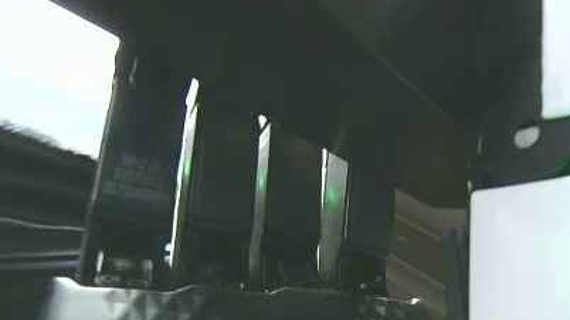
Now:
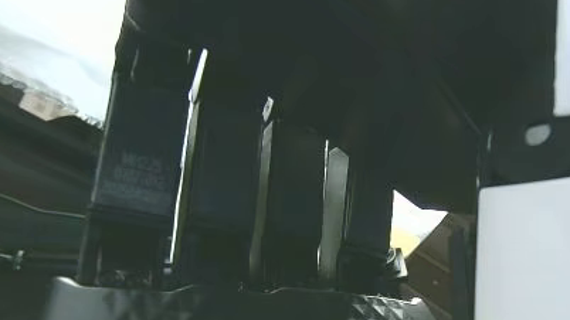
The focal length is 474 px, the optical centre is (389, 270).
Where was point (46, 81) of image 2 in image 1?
out of view
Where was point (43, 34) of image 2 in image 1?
out of view
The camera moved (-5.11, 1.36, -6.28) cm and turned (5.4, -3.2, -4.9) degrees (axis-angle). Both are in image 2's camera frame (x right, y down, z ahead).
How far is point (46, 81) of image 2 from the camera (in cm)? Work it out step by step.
Match in image 1: out of view, so can't triangulate
Depth ≈ 39.7 cm
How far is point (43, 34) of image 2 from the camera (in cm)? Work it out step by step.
Match in image 1: out of view, so can't triangulate
Depth ≈ 38.3 cm
